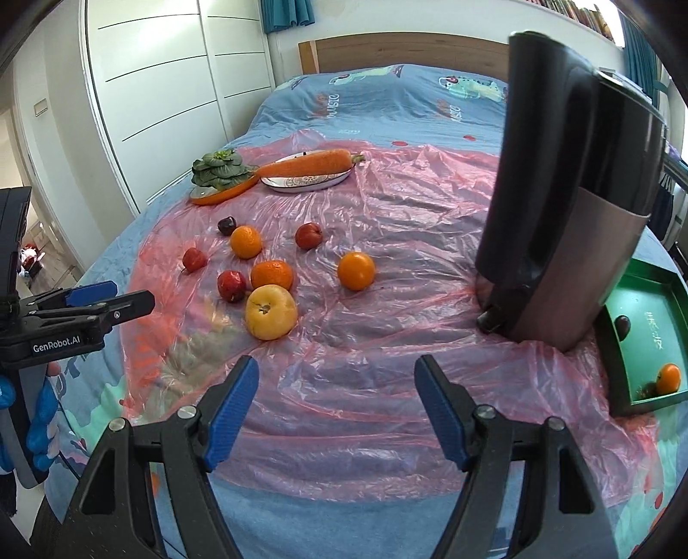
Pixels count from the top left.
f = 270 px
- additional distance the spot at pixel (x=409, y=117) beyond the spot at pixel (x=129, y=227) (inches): 11.9
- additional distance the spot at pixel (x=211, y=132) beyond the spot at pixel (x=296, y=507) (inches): 38.7
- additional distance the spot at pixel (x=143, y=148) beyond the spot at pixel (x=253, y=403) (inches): 23.0
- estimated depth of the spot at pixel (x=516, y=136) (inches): 3.3
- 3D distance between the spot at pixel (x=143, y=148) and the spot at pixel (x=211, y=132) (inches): 17.4
